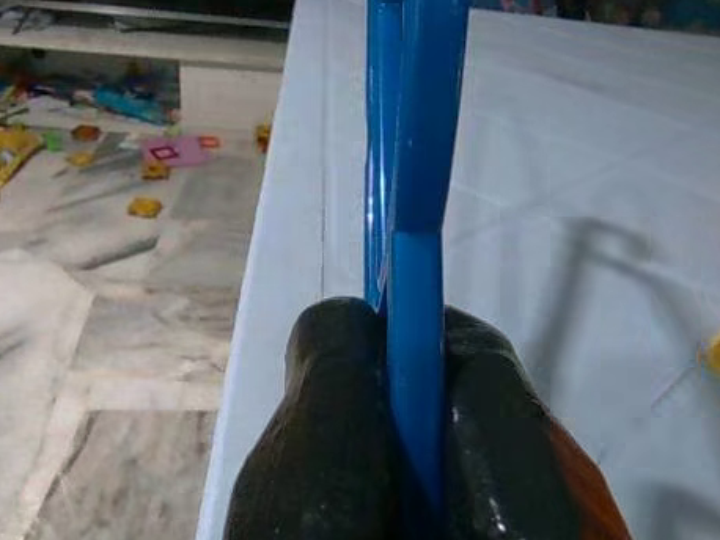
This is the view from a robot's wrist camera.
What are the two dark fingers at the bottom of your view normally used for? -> They are used for gripping and holding objects.
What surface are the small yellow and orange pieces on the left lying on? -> A grey and white tiled floor
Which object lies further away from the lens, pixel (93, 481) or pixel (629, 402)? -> pixel (93, 481)
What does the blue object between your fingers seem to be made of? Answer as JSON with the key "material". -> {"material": "plastic"}
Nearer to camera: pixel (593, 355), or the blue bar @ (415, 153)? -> the blue bar @ (415, 153)
